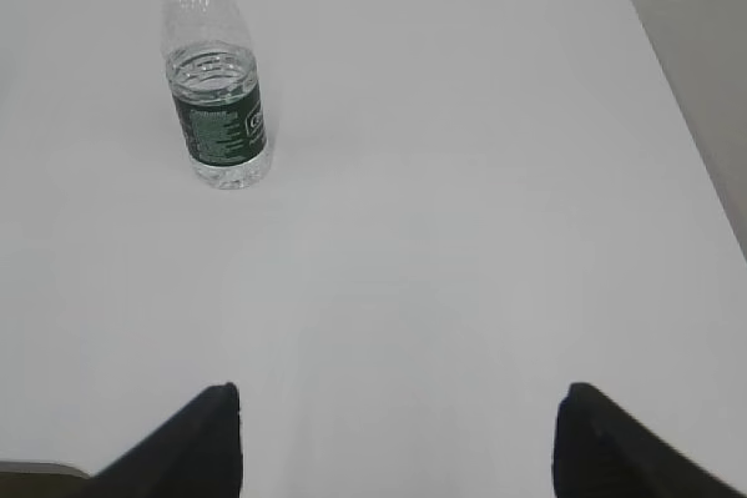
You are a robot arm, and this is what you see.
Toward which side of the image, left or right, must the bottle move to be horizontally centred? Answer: right
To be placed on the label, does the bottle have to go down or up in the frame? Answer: down
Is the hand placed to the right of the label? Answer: Yes
